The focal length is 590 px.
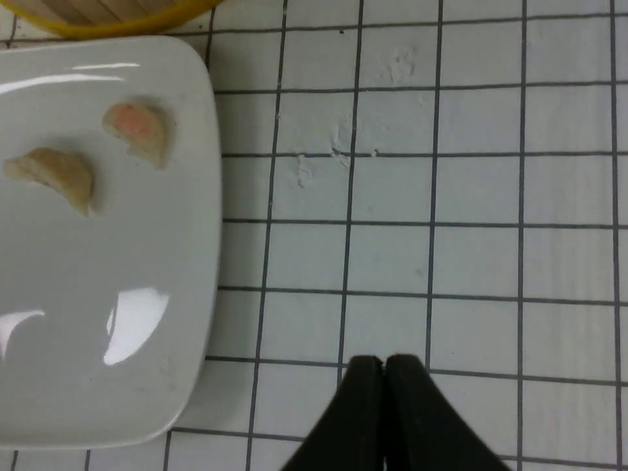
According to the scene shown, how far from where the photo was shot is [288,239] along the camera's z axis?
0.337 meters

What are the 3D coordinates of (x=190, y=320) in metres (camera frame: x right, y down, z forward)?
(-0.068, 0.046, 0.331)

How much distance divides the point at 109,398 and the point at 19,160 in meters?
0.145

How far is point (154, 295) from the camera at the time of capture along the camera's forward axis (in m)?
0.342

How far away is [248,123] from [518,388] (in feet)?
0.696

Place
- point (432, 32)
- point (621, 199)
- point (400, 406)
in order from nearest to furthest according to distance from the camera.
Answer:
1. point (400, 406)
2. point (621, 199)
3. point (432, 32)

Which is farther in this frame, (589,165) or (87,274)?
(87,274)

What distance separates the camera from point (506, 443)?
0.289 metres

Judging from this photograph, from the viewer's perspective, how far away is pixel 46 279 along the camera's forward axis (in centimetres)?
36.4

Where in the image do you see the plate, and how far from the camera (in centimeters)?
[62,307], 35.8 centimeters

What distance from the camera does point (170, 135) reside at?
1.184 ft

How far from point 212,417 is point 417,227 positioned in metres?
0.153

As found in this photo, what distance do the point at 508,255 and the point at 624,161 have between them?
7.7 centimetres

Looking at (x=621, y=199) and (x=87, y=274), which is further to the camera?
(x=87, y=274)

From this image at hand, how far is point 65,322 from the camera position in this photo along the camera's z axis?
35.6cm

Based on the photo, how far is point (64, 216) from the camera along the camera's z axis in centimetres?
36.9

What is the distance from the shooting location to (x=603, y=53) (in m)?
0.311

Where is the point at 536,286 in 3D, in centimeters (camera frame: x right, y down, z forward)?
(11.5, 2.7, 29.9)
